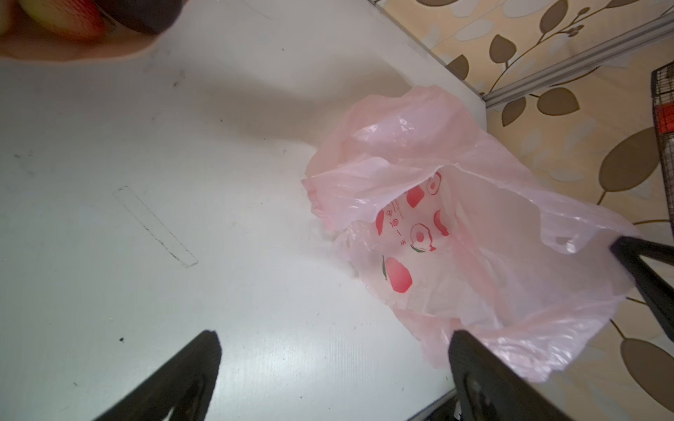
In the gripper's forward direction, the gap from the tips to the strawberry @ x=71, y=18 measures 14.0cm.
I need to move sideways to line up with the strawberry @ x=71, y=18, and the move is 17.9cm left.
